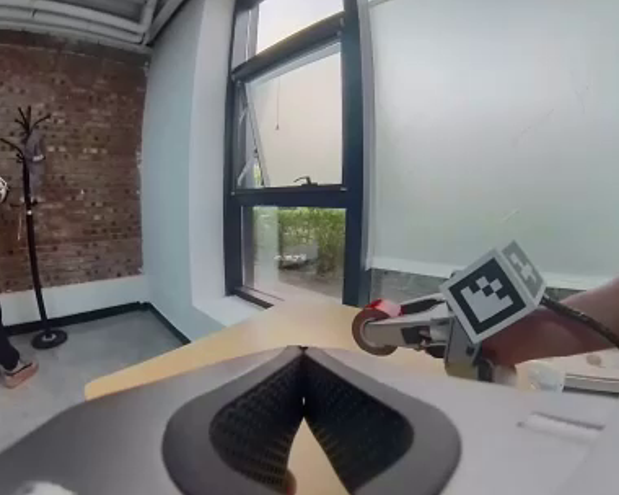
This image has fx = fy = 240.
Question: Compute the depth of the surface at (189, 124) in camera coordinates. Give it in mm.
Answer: 1256 mm

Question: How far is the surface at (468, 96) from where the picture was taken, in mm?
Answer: 735 mm

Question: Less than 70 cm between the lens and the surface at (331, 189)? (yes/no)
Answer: no

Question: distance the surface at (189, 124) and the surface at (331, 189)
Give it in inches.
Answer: 37.6 in

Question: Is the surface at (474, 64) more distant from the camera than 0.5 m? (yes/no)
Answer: yes

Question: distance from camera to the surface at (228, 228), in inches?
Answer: 61.7 in

